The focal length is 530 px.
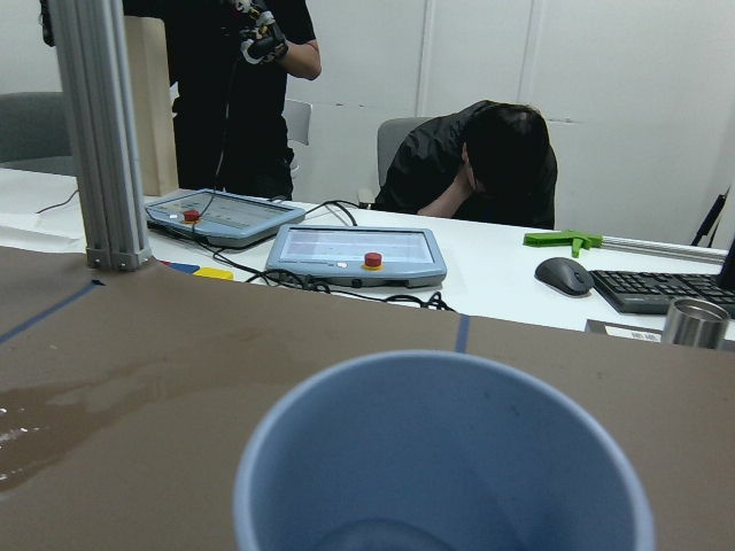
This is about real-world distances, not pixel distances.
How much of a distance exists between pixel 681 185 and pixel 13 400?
250.3 cm

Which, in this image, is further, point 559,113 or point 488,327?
point 559,113

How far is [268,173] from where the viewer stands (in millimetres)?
1583

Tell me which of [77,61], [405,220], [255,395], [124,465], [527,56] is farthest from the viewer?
[527,56]

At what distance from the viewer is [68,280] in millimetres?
585

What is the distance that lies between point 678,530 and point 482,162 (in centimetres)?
104.1

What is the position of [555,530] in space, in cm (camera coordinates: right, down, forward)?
(5.7, 7.9, 16.3)

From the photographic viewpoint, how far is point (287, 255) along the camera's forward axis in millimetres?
892

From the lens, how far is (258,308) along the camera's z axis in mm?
553

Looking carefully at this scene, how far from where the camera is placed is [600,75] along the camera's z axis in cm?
217.4

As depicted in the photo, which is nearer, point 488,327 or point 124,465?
point 124,465

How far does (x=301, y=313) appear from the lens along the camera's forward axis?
548 millimetres

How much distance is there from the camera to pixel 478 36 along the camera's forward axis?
7.254 feet

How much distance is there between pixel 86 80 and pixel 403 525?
20.74 inches

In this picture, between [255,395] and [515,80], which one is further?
[515,80]

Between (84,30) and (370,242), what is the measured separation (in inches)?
22.37

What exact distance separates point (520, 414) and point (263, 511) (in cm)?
8.6

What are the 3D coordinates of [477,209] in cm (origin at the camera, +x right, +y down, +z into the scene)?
(28.0, -16.6, 137.2)

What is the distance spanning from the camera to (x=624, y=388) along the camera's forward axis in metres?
0.454

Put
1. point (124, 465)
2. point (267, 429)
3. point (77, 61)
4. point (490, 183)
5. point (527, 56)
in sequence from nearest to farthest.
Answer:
point (267, 429), point (124, 465), point (77, 61), point (490, 183), point (527, 56)

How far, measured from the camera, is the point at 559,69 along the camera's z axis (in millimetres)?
2195

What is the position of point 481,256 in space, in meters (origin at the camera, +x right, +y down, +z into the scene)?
(0.216, -0.033, 1.018)

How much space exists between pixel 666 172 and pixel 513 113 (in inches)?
54.06
